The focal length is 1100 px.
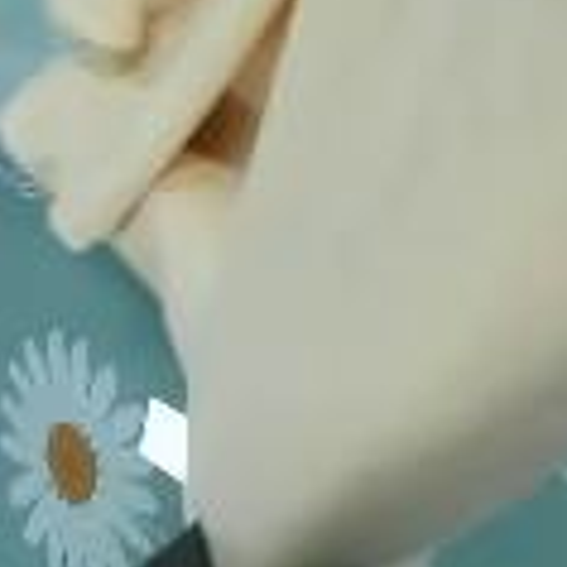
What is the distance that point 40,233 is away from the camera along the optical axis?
1.576ft

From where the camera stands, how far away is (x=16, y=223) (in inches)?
19.46

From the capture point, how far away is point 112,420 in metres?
0.47

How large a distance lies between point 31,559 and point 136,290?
0.18 m

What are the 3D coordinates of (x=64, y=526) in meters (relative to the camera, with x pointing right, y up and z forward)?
(-0.103, -0.114, 0.510)

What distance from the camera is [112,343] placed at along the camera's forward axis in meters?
0.46

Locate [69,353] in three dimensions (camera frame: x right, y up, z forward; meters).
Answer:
(-0.095, -0.031, 0.483)

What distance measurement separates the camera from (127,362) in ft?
1.47

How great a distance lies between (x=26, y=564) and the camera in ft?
1.78

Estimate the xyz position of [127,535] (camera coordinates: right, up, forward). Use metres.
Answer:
(-0.068, -0.110, 0.471)

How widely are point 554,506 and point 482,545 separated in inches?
1.21

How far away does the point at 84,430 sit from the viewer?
1.584 feet

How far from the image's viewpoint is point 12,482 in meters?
0.54

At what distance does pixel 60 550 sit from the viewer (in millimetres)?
516
